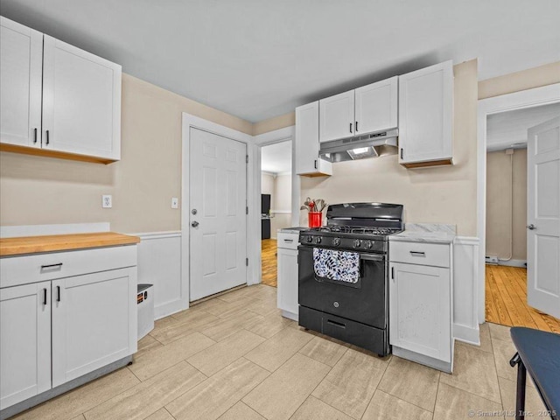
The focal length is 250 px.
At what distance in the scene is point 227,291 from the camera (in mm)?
3383

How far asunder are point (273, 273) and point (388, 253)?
8.76 ft

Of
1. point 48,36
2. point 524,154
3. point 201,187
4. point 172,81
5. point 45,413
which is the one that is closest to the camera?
point 45,413

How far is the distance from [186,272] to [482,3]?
3375 millimetres

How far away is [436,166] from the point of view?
2.35m

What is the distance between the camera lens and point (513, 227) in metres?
4.80

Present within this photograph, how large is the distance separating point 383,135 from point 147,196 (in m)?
2.41

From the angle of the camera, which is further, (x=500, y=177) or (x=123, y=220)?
(x=500, y=177)

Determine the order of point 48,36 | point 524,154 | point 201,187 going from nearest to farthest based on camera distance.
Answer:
point 48,36 < point 201,187 < point 524,154

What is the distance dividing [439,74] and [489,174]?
4.17m

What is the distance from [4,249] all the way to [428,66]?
335cm

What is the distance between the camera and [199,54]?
2113 mm

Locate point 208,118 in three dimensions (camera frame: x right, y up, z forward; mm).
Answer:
(-909, 1166, 3162)

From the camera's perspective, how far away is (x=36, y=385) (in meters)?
1.41

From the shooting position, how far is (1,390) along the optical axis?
51.6 inches

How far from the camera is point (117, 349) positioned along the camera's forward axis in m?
1.72

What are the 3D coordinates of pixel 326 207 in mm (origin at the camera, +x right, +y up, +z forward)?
(572, 27, 3029)

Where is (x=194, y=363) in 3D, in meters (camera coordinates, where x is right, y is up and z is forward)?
(-0.63, -1.14, 1.84)

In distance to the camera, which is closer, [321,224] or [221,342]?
[221,342]

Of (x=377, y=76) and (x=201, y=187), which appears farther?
(x=201, y=187)

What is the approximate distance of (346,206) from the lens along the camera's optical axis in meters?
2.76

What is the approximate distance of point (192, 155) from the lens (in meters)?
2.96

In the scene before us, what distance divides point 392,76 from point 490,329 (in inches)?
102
